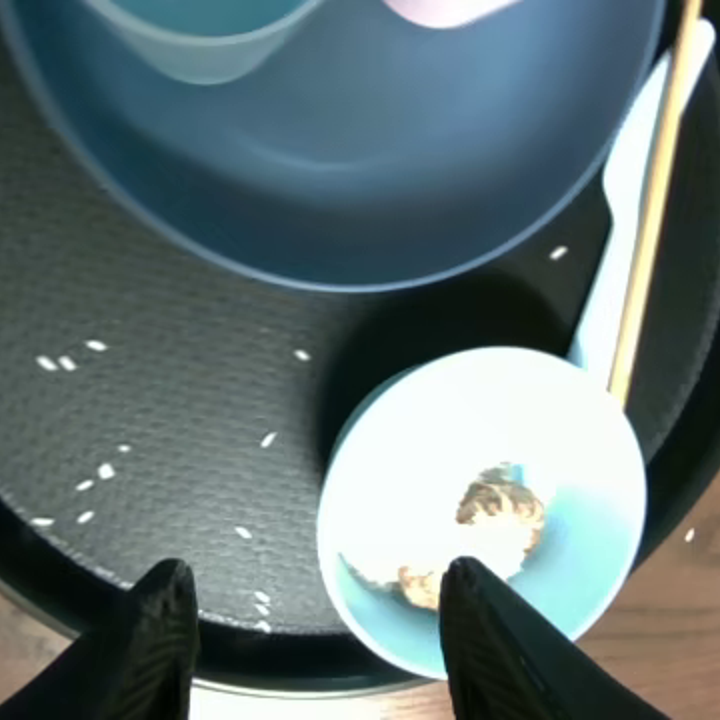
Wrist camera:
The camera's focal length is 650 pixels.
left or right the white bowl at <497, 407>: right
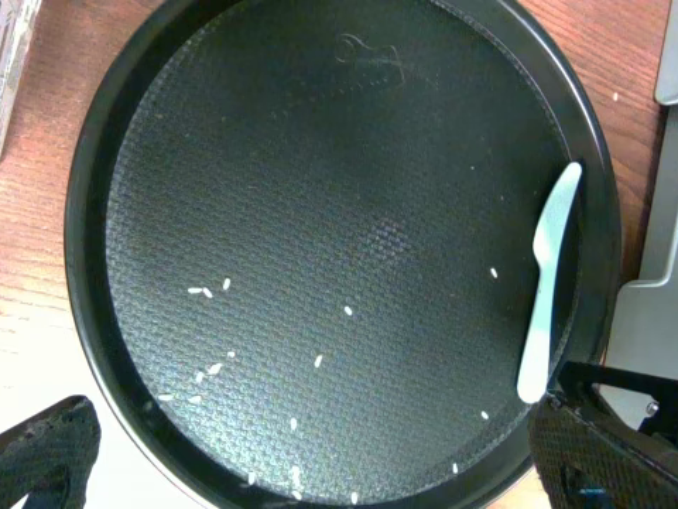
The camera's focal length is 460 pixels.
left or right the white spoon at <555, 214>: right
